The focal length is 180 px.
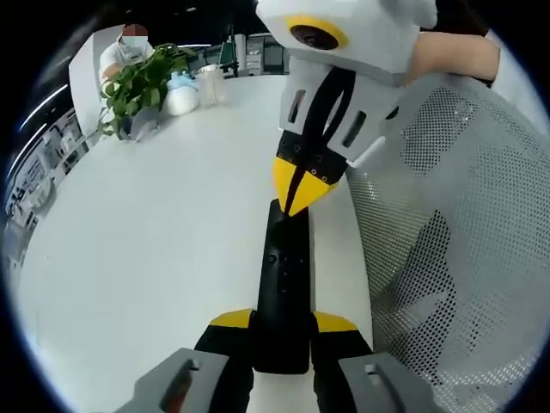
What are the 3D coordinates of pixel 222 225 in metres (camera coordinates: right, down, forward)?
(-0.064, 0.005, 0.177)

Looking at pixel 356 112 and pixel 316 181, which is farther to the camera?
pixel 316 181

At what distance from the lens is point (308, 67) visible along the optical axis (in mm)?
93

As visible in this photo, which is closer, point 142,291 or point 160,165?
point 142,291

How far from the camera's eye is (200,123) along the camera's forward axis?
1.194 feet

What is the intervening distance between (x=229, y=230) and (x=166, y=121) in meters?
0.511

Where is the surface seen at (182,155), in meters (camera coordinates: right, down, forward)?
(-0.181, -0.116, 0.269)

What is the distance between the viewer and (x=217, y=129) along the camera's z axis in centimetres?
32.9

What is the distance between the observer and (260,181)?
8.64 inches

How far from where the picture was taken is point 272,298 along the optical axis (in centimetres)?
11.8

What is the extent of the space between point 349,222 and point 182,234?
0.175m

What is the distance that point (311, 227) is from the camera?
17.6 cm

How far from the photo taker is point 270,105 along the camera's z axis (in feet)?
1.414

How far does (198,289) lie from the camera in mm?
135

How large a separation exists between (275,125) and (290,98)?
0.803 feet

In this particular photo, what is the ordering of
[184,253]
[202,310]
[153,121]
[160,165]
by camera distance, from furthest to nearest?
[153,121] > [160,165] > [184,253] > [202,310]

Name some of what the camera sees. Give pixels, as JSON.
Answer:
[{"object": "green plant", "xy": [137, 86]}]
